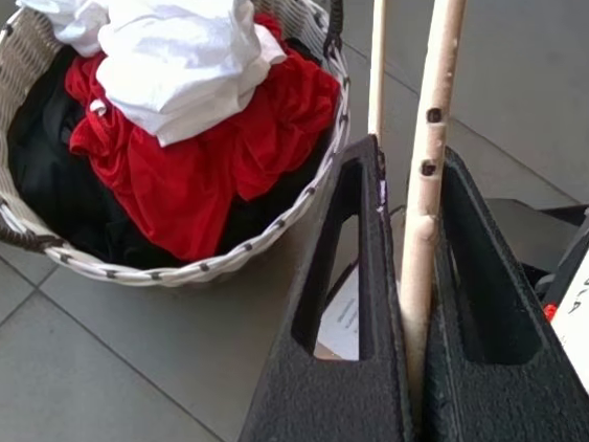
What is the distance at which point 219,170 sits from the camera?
0.691 meters

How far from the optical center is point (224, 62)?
0.621 meters

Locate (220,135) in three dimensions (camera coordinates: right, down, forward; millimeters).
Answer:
(-73, -86, 680)

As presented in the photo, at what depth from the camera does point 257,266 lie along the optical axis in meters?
1.022

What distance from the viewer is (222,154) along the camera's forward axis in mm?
687

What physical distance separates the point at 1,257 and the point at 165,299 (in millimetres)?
239

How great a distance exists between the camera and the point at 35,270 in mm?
991

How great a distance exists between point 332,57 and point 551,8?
29.15 inches

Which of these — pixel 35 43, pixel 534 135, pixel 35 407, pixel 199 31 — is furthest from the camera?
pixel 534 135

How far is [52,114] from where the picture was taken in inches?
28.58

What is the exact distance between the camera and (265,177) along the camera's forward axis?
69.2 centimetres

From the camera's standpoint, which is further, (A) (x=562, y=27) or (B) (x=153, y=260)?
(A) (x=562, y=27)

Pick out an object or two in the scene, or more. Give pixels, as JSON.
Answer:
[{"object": "hanger wire", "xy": [444, 42]}]

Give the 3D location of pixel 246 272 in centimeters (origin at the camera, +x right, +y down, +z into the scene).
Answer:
(-6.9, 7.4, 101.5)

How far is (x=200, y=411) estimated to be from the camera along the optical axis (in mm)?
935

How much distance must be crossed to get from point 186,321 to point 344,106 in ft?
1.390

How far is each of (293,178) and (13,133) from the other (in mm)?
299

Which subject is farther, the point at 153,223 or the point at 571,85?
the point at 571,85
